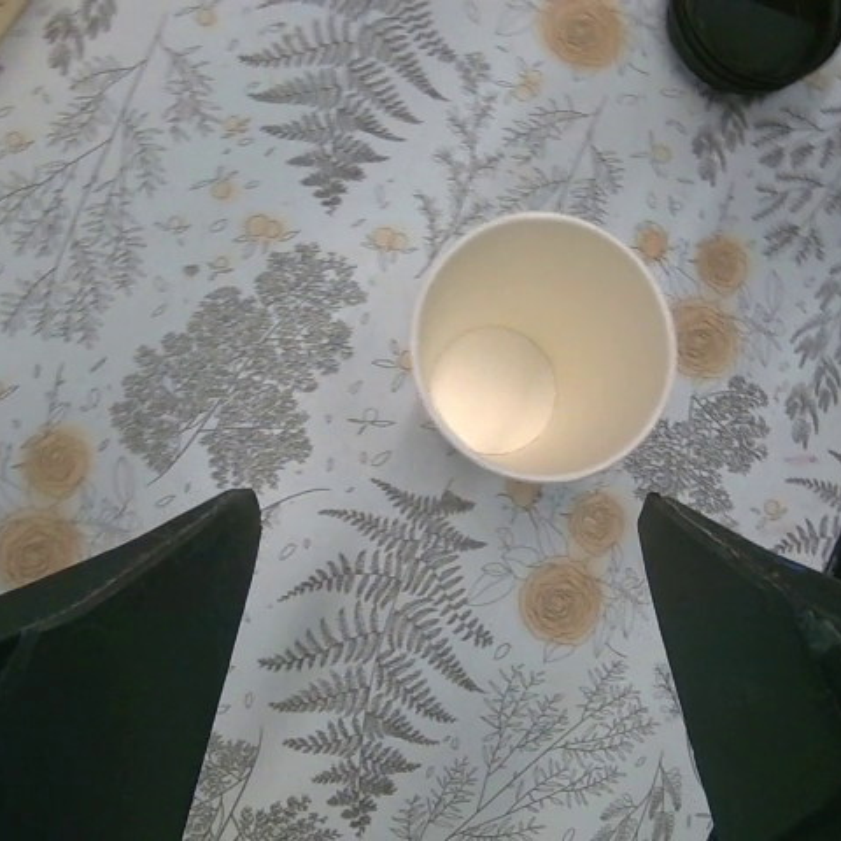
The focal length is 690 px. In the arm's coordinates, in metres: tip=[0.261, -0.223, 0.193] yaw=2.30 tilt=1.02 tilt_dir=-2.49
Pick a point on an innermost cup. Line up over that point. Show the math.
Innermost cup: pixel (494, 377)
Going straight down, the gripper lands at: (409, 515)
Gap right in the image ≈ 0.040 m
Gap up in the image ≈ 0.065 m
Image right, in the arm's axes = (cos(yaw), sin(yaw)) = (cos(2.30), sin(2.30)) = (-0.666, 0.746)
Image up, in the arm's axes = (-sin(yaw), cos(yaw)) = (-0.746, -0.666)
Move = gap right × image right + gap up × image up = 0.040 × (-0.666, 0.746) + 0.065 × (-0.746, -0.666) = (-0.075, -0.013) m
New position = tip + move = (0.261, -0.223) + (-0.075, -0.013) = (0.186, -0.236) m
Length of the move = √((-0.075)² + (-0.013)²) = 0.076 m
Already lined up (within 0.02 m)? 0.076 ≥ 0.02, so no
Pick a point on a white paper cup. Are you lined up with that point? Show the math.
White paper cup: pixel (542, 328)
Going straight down, the gripper lands at: (409, 515)
Gap right in the image ≈ 0.056 m
Gap up in the image ≈ 0.082 m
Image right, in the arm's axes = (cos(yaw), sin(yaw)) = (cos(2.30), sin(2.30)) = (-0.666, 0.746)
Image up, in the arm's axes = (-sin(yaw), cos(yaw)) = (-0.746, -0.666)
Move = gap right × image right + gap up × image up = 0.056 × (-0.666, 0.746) + 0.082 × (-0.746, -0.666) = (-0.098, -0.013) m
New position = tip + move = (0.261, -0.223) + (-0.098, -0.013) = (0.163, -0.236) m
Length of the move = √((-0.098)² + (-0.013)²) = 0.099 m
Lined up (within 0.02 m)? 0.099 ≥ 0.02, so no
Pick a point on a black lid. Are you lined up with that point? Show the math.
Black lid: pixel (743, 44)
Going straight down, the gripper lands at: (409, 515)
Gap right in the image ≈ 0.165 m
Gap up in the image ≈ 0.237 m
Image right, in the arm's axes = (cos(yaw), sin(yaw)) = (cos(2.30), sin(2.30)) = (-0.666, 0.746)
Image up, in the arm's axes = (-sin(yaw), cos(yaw)) = (-0.746, -0.666)
Move = gap right × image right + gap up × image up = 0.165 × (-0.666, 0.746) + 0.237 × (-0.746, -0.666) = (-0.287, -0.035) m
New position = tip + move = (0.261, -0.223) + (-0.287, -0.035) = (-0.026, -0.258) m
Length of the move = √((-0.287)² + (-0.035)²) = 0.289 m
Lined up (within 0.02 m)? 0.289 ≥ 0.02, so no
